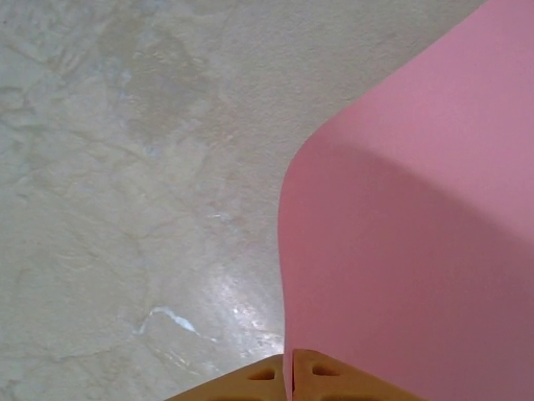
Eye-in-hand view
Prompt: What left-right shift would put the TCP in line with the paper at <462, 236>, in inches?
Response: Estimate: 1.8 inches right.

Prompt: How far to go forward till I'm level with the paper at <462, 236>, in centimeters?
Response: Something like 3.2 centimeters.

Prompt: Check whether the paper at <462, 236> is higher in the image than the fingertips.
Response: Yes.

